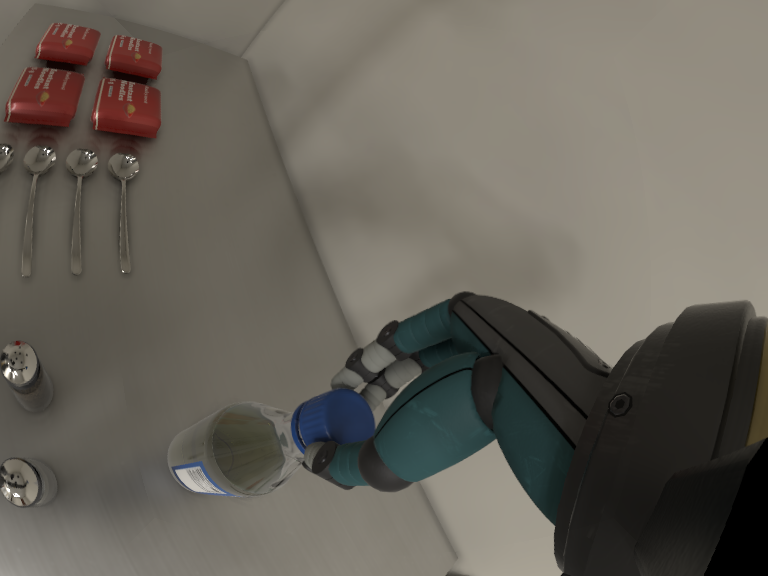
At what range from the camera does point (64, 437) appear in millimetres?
180

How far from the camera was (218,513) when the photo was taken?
0.827 feet

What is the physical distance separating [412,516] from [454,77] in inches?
24.76

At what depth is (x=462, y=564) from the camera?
1.388ft

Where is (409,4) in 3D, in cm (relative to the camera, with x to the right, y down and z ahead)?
(4.3, -47.8, 43.2)

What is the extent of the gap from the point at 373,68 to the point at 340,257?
32.4 centimetres

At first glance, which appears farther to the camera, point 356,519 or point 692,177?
point 356,519

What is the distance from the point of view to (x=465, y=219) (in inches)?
16.23

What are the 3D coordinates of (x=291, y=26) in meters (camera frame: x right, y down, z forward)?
(-0.217, -0.612, 0.611)

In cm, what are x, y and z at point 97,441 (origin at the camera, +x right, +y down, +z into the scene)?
(-25.4, 13.6, 20.3)

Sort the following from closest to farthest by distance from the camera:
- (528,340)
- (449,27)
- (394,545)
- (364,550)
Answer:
(528,340)
(364,550)
(394,545)
(449,27)

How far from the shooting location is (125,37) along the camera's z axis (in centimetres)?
37.5

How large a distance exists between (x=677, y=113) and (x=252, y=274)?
572 mm

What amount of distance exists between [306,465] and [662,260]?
0.376 m

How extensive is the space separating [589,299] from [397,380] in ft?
0.920

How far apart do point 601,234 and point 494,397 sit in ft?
1.101

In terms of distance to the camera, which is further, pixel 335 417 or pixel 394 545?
pixel 394 545

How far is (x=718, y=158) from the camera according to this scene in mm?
221

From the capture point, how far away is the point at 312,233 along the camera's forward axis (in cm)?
57.4

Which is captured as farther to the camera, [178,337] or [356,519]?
[356,519]

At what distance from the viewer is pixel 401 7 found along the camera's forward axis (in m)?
0.442

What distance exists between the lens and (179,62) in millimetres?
511

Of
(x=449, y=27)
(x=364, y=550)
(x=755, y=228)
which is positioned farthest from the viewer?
(x=449, y=27)
